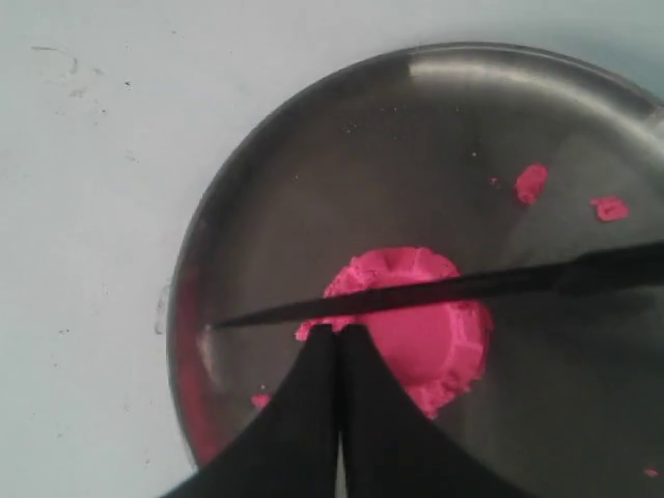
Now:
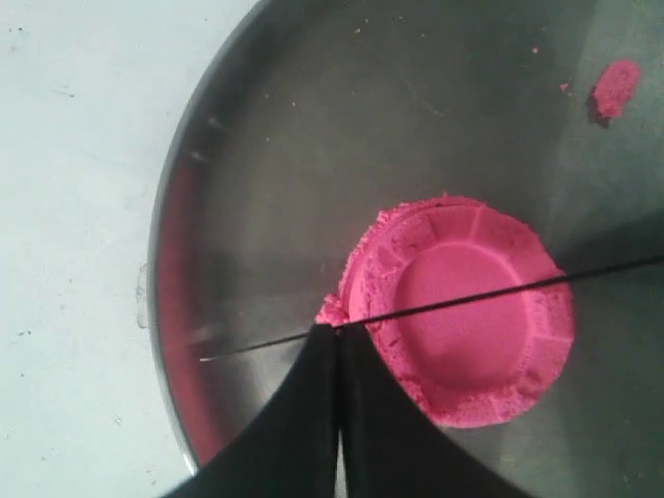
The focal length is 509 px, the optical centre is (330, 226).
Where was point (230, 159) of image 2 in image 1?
[244, 209]
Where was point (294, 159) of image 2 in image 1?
[291, 214]
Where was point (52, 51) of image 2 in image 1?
[123, 126]
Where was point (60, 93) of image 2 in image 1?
[124, 156]
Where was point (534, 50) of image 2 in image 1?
[473, 154]
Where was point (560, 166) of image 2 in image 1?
[489, 235]
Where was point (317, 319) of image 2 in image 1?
[297, 333]
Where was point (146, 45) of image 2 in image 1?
[193, 127]
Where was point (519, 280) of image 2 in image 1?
[445, 301]
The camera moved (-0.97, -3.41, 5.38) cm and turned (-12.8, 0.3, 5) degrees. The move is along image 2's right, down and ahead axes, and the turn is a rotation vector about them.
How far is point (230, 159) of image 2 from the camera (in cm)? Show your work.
In image 1: (244, 209)
Lens distortion: small
Without the rotation = (244, 209) rotated by (12.8, -0.3, -5) degrees = (232, 101)
Parallax in y = 101 - 159 = -58 px
Pixels from centre = 101 - 226 = -125 px
Depth = (focal length · move down - pixels from centre · move ahead) / parallax = (509 · (-3.41) - (-125) · 5.38) / (-58) = (-1735.69 - (-672.5)) / (-58) = -1063.19 / (-58) = 18.3 cm
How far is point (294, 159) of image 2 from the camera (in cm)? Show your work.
In image 1: (291, 214)
Lens distortion: small
Without the rotation = (291, 214) rotated by (12.8, -0.3, -5) degrees = (281, 102)
Parallax in y = 102 - 159 = -57 px
Pixels from centre = 102 - 226 = -124 px
Depth = (focal length · move down - pixels from centre · move ahead) / parallax = (509 · (-3.41) - (-124) · 5.38) / (-57) = (-1735.69 - (-667.12)) / (-57) = -1068.57 / (-57) = 18.7 cm
